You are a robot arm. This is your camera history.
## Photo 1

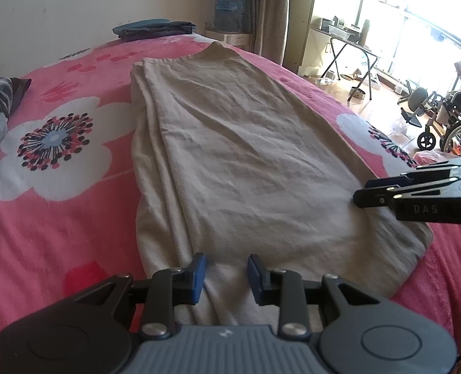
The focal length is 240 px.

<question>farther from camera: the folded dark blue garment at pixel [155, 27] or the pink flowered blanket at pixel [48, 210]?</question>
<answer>folded dark blue garment</answer>
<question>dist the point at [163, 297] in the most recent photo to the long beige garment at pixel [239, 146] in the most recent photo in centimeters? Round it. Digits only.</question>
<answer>18</answer>
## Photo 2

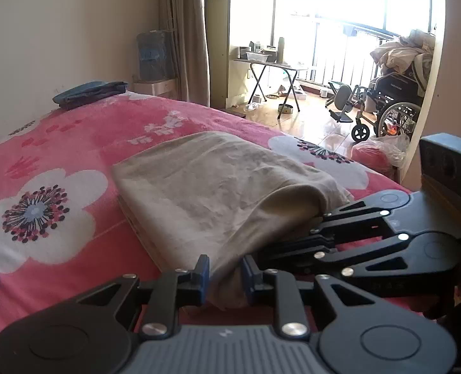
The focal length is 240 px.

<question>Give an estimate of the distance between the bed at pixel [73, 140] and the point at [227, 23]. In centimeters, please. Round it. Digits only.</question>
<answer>171</answer>
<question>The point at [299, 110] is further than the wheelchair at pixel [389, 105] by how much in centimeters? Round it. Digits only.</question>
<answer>86</answer>
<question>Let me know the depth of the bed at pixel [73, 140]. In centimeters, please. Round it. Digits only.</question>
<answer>44</answer>
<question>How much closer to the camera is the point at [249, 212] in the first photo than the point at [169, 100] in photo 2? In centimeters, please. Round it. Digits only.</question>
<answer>45</answer>
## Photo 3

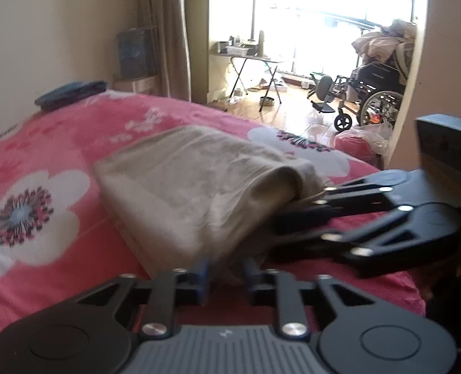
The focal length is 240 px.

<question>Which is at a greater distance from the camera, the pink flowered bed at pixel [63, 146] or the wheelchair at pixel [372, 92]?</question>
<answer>wheelchair</answer>
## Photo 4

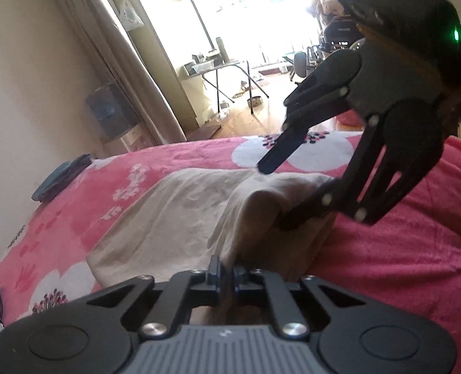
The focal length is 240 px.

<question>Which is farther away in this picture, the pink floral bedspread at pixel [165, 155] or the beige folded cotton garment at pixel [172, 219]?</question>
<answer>pink floral bedspread</answer>
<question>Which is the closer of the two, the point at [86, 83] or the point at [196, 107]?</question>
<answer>point at [86, 83]</answer>
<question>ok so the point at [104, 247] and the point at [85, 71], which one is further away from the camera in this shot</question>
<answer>point at [85, 71]</answer>
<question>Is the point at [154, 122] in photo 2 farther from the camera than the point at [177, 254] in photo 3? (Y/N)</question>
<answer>Y.</answer>
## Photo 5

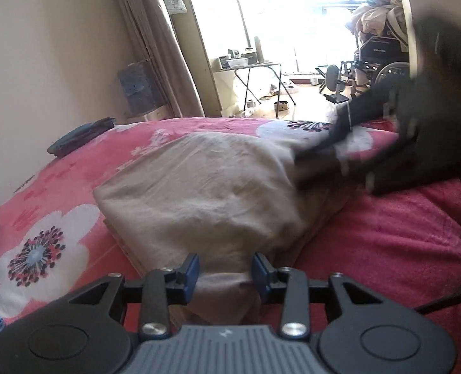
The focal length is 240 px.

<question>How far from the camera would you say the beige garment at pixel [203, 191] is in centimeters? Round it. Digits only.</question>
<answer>20</answer>
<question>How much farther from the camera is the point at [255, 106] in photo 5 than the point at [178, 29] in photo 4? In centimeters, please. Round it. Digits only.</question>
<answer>49</answer>
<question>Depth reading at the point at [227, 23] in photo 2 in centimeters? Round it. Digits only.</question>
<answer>157</answer>
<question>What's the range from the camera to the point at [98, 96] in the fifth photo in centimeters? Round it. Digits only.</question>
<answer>148</answer>
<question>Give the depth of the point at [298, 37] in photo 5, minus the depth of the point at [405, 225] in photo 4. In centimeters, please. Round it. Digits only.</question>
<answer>225</answer>
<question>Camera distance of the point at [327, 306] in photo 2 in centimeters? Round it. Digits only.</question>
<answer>7</answer>
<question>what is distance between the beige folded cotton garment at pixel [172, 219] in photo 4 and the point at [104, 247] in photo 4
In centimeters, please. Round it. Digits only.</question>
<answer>10</answer>
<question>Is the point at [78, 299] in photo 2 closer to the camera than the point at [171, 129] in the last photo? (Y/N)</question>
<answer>Y.</answer>
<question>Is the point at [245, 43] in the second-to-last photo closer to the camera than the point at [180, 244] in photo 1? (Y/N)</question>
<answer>N.</answer>
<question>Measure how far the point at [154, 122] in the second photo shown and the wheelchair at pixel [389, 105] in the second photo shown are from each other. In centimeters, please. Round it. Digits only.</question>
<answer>161</answer>
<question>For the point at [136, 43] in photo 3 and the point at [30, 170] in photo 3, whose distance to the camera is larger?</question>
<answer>point at [136, 43] in photo 3</answer>
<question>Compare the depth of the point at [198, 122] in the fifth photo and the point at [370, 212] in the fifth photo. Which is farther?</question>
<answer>point at [198, 122] in the fifth photo</answer>
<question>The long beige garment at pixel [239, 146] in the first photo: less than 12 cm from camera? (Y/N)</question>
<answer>N.</answer>
